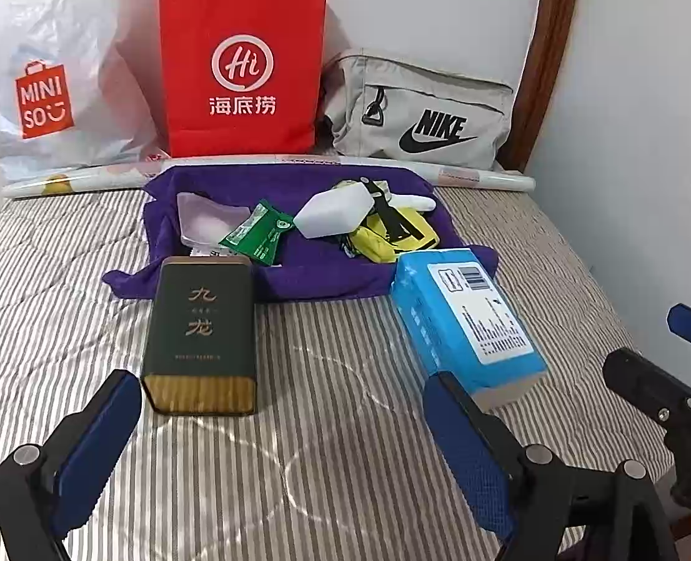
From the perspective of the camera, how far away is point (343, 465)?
26.8 cm

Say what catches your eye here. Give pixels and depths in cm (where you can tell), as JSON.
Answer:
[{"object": "grey Nike bag", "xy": [420, 117], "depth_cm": 55.2}, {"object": "green packet", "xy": [261, 233], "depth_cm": 39.7}, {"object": "dark green tin", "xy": [202, 336], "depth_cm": 25.1}, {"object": "striped mattress", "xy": [289, 461], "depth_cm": 26.2}, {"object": "white sponge block", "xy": [336, 211], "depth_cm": 38.3}, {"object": "clear pouch", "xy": [202, 220]}]

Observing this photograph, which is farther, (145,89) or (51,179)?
(145,89)

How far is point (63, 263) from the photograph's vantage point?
34.7 cm

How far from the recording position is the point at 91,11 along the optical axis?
309mm

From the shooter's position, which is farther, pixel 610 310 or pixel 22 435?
pixel 610 310

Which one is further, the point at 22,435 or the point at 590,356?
the point at 590,356

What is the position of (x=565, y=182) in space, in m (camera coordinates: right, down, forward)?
(0.473, -0.198, 0.698)

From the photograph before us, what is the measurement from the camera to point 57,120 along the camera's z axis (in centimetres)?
35.6

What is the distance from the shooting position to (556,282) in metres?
0.487

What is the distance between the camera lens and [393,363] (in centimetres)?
34.5

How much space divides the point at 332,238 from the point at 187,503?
31.9 centimetres

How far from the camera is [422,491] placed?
10.31 inches

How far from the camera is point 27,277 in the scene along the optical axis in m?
0.319

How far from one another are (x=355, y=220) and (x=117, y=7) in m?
0.409

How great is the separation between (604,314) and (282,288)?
0.452 m

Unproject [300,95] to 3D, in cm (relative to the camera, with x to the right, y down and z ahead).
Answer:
(-5.8, -26.8, 51.0)

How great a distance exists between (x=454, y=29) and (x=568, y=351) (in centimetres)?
58.7
